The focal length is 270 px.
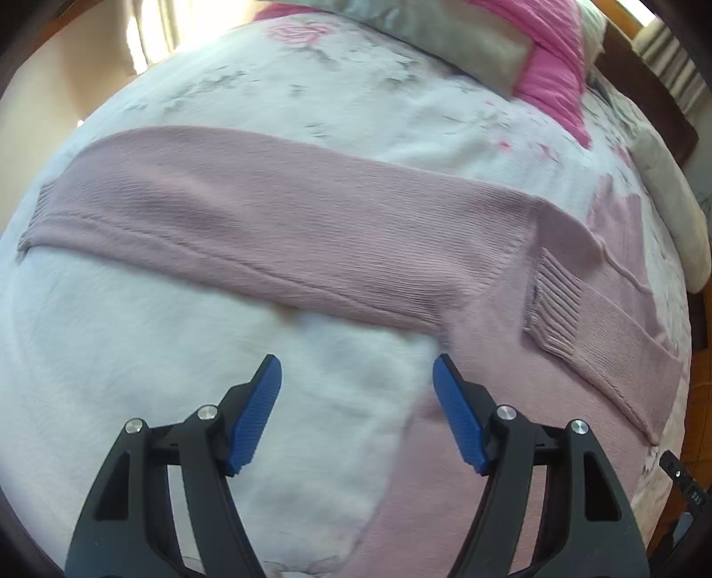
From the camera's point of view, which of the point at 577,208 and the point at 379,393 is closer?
the point at 379,393

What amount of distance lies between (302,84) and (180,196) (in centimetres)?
17.4

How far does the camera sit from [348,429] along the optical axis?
0.158 meters

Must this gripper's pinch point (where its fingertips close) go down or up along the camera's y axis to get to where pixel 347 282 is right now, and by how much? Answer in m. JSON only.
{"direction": "up", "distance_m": 0.042}

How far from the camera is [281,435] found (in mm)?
144

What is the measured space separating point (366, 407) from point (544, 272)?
0.196m

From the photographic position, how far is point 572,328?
0.203 m

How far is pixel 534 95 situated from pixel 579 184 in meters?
0.189

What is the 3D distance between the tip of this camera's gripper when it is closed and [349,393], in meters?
0.046

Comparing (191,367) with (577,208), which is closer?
(191,367)

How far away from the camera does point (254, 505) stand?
0.401ft

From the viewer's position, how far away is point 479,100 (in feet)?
0.889

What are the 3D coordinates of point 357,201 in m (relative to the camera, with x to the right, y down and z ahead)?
(0.000, -0.069, 0.201)

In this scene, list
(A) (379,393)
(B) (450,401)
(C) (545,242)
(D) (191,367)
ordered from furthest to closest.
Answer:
(C) (545,242) > (A) (379,393) > (D) (191,367) > (B) (450,401)

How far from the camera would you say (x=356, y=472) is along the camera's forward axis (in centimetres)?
14.8

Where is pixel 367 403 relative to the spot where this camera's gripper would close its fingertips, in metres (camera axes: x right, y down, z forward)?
(0.007, 0.037, 0.036)

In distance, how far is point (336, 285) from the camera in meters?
0.177

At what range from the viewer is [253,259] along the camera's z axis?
0.166 metres

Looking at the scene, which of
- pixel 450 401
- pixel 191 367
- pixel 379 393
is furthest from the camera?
pixel 379 393

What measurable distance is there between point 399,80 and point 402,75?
0.052ft

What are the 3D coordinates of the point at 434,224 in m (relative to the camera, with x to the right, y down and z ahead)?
(0.062, -0.055, 0.211)

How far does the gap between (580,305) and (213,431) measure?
0.311 metres

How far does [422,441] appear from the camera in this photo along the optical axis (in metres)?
0.159

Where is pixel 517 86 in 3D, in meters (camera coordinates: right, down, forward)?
(0.266, -0.343, 0.296)

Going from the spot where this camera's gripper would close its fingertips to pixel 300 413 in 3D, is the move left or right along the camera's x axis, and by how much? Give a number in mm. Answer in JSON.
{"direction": "left", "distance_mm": 35}

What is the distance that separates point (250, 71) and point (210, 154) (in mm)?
131

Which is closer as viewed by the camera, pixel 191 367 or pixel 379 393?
pixel 191 367
